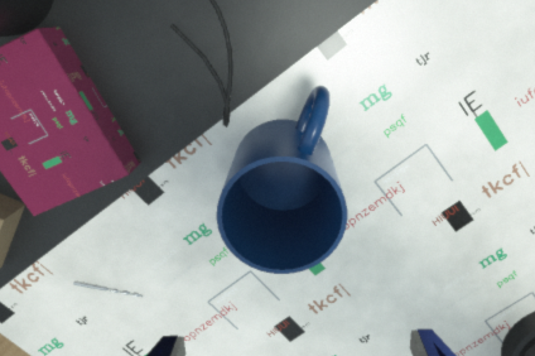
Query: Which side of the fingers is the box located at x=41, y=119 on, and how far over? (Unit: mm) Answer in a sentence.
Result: With respect to the gripper tips, the lateral displacement of the box located at x=41, y=119 is 168 millimeters to the left.
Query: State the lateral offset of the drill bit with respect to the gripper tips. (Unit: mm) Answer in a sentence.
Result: The lateral shift required before the jaws line up with the drill bit is 162 millimeters to the left.
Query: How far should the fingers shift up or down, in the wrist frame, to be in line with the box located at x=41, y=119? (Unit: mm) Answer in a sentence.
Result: The up/down move of the end effector in its own frame that lines it up with the box located at x=41, y=119 is 33 millimeters up.
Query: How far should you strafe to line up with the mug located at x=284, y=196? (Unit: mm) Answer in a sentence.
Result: The left/right displacement of the mug located at x=284, y=196 relative to the tool tip is 8 millimeters to the left.
